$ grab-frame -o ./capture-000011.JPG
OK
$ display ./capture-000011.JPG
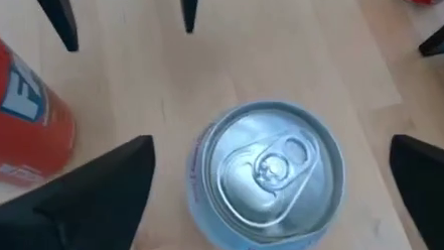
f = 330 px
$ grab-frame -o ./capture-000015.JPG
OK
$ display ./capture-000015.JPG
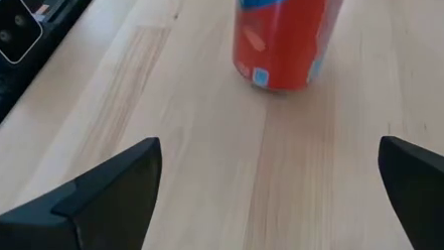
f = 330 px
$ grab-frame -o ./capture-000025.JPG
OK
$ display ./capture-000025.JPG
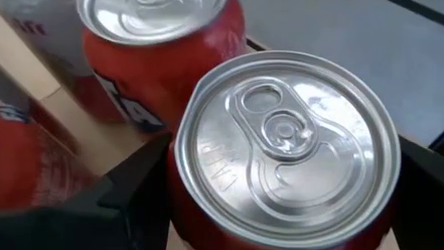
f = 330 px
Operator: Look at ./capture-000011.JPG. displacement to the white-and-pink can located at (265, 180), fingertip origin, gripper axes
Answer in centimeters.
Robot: 0.1 centimeters left, then 2.0 centimeters down, then 1.3 centimeters forward
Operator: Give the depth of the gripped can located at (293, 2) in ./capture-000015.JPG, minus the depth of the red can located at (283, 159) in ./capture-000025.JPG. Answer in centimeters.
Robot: 9.6 centimeters
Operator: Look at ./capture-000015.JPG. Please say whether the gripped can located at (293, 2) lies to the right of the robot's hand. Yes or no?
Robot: yes
